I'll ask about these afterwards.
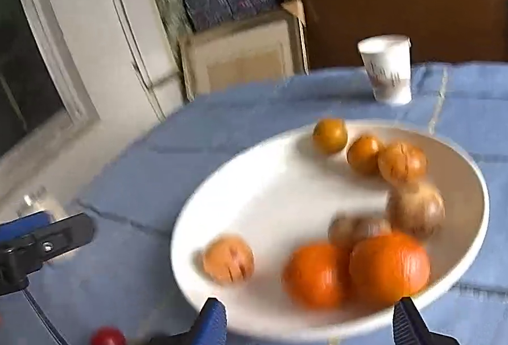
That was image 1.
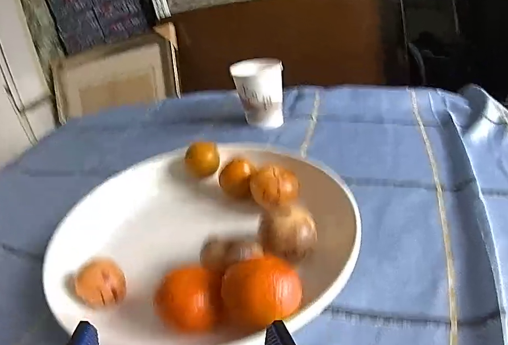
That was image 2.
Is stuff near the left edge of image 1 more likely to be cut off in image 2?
yes
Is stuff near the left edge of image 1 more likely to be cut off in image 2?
yes
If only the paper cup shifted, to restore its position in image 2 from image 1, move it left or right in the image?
left
